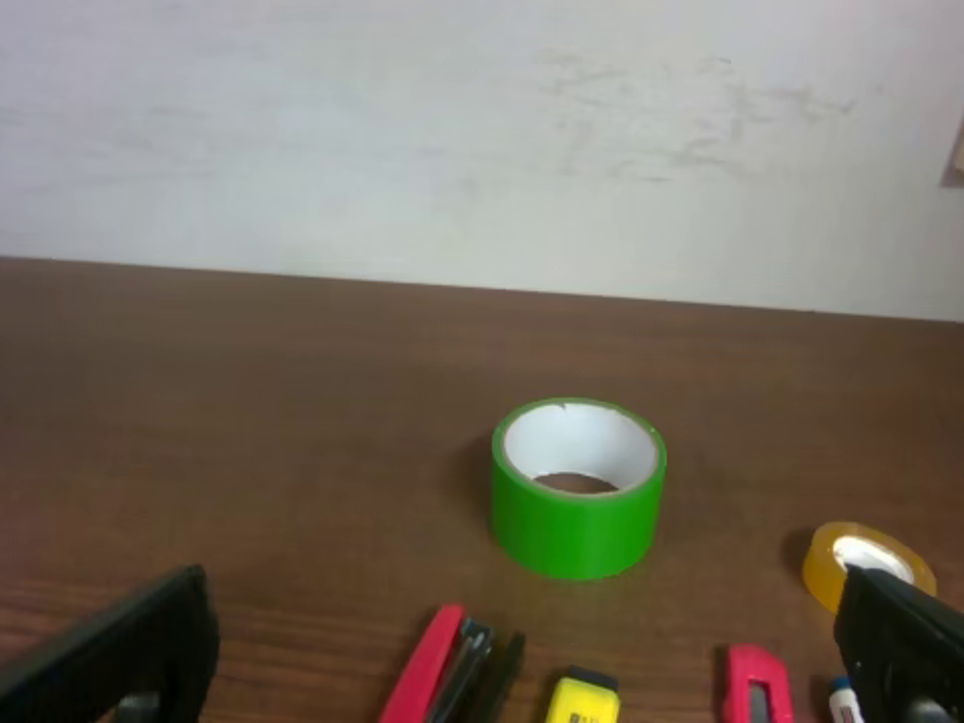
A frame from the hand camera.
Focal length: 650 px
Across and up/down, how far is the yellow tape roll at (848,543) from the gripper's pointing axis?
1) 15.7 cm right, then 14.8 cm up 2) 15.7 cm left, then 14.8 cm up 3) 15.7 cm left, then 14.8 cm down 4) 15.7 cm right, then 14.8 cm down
4
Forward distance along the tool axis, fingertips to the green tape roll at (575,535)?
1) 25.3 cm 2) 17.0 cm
2
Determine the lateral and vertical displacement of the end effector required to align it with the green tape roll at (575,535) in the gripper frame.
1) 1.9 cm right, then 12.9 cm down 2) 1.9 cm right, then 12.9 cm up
1
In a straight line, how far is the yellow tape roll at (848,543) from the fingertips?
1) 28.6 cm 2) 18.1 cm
1
